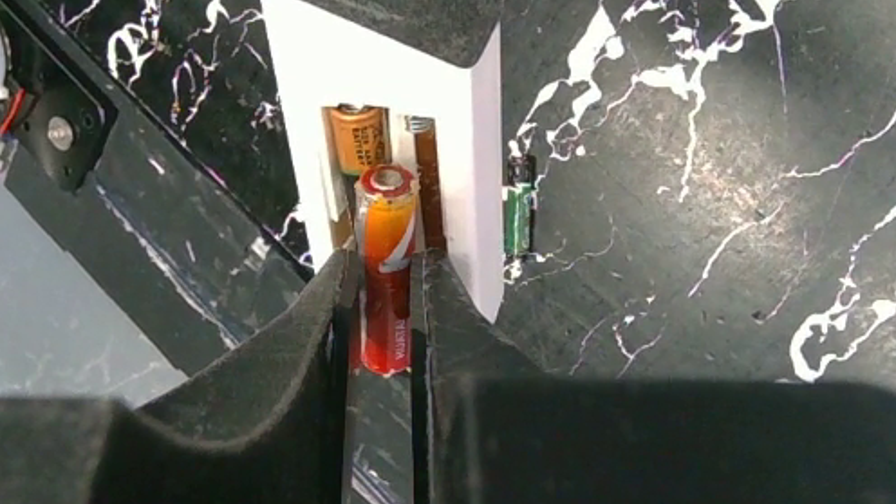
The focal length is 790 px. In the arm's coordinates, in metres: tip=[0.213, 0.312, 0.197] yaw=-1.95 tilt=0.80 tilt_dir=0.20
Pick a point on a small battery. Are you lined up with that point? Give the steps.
Small battery: pixel (360, 130)
Spot straight below the gripper: (386, 266)
Offset right in the picture ≈ 0.001 m
Offset up in the picture ≈ 0.027 m
Picture right, in the arm's axes = (cos(yaw), sin(yaw)) = (cos(-1.95), sin(-1.95)) = (-0.370, -0.929)
Picture up, in the arm's axes = (-sin(yaw), cos(yaw)) = (0.929, -0.370)
Move = offset right × picture right + offset up × picture up = 0.001 × (-0.370, -0.929) + 0.027 × (0.929, -0.370) = (0.025, -0.011) m
New position = tip + move = (0.213, 0.312) + (0.025, -0.011) = (0.238, 0.301) m
Distance to move = √(0.025² + (-0.011)²) = 0.027 m
Lined up (within 0.02 m)? 0.027 ≥ 0.02, so no
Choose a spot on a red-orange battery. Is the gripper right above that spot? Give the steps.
Red-orange battery: pixel (385, 185)
Spot straight below the gripper: (386, 266)
Offset right in the picture ≈ 0.005 m
Offset up in the picture ≈ 0.018 m
Picture right, in the arm's axes = (cos(yaw), sin(yaw)) = (cos(-1.95), sin(-1.95)) = (-0.370, -0.929)
Picture up, in the arm's axes = (-sin(yaw), cos(yaw)) = (0.929, -0.370)
Move = offset right × picture right + offset up × picture up = 0.005 × (-0.370, -0.929) + 0.018 × (0.929, -0.370) = (0.015, -0.011) m
New position = tip + move = (0.213, 0.312) + (0.015, -0.011) = (0.228, 0.301) m
Distance to move = √(0.015² + (-0.011)²) = 0.019 m
Lined up (within 0.02 m)? 0.019 < 0.02, so yes
